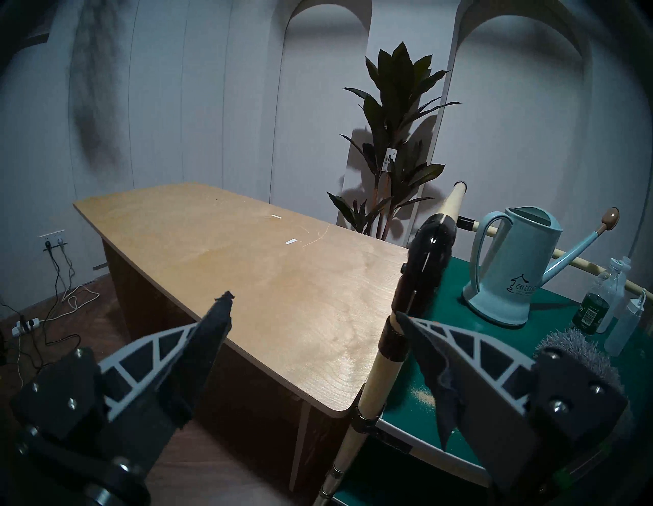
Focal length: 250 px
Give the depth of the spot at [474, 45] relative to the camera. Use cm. ~118.5 cm
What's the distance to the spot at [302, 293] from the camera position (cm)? ~50.1 cm
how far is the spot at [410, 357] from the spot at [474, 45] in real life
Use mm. ~1786 mm
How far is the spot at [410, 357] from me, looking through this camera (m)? ~0.346 m
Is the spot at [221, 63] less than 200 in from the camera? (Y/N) Y
